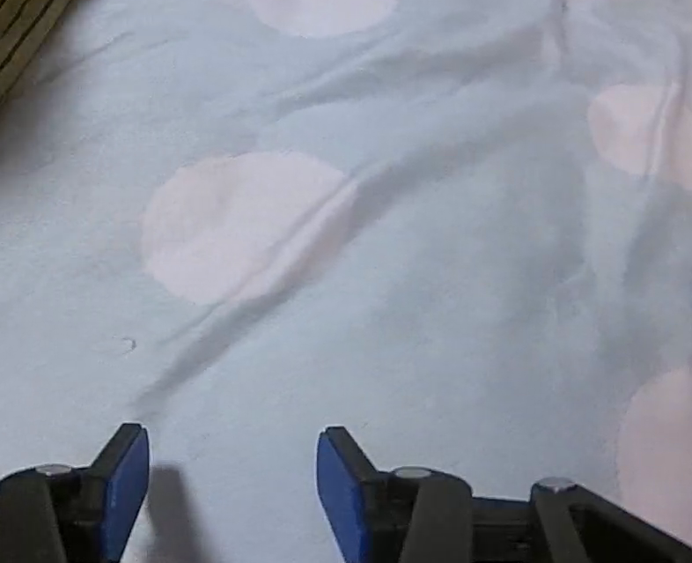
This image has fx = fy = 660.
In this picture, how far from the camera is the surface at 287,512? Reply in plain English.
=> I'd say 0.161 metres.
Of the two, the surface at 479,385 and the surface at 401,235, which one is farther back? Reply in plain English.
=> It would be the surface at 401,235.
i need the depth for the surface at 558,149
Reply in plain English.
=> About 0.244 metres from the camera.
